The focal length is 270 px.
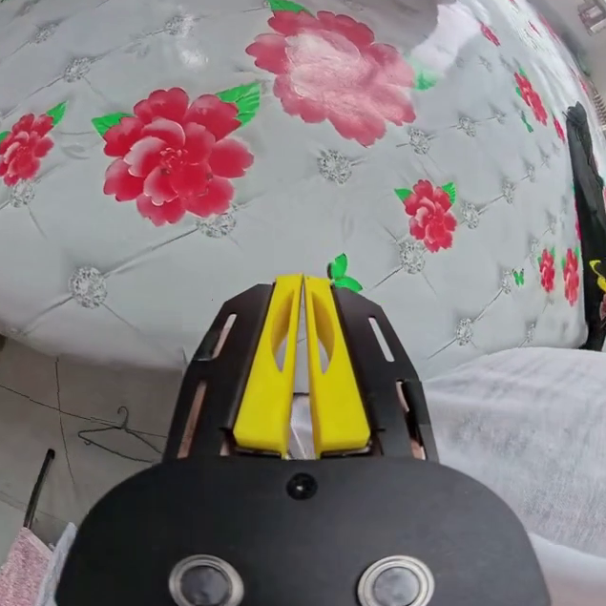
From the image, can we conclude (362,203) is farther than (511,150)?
No

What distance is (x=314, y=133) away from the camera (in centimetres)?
21.8

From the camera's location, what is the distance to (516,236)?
323mm

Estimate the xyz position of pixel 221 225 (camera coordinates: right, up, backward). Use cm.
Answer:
(-6.5, 6.0, -20.1)

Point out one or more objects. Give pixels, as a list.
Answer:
- pants (589, 194)

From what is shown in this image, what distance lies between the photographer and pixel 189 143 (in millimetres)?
189

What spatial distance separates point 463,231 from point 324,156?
189mm

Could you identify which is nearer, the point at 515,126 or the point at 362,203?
the point at 362,203

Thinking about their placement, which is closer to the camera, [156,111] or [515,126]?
[156,111]

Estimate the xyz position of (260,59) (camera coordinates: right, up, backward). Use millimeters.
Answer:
(-44, 237, -194)

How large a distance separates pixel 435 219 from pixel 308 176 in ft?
0.493

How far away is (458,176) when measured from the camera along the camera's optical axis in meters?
0.274

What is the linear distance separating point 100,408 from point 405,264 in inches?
12.26

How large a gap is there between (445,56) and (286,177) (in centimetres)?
35.5

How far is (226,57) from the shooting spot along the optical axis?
185mm

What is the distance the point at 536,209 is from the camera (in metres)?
0.345

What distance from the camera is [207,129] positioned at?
0.192m

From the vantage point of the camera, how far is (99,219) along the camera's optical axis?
0.562ft
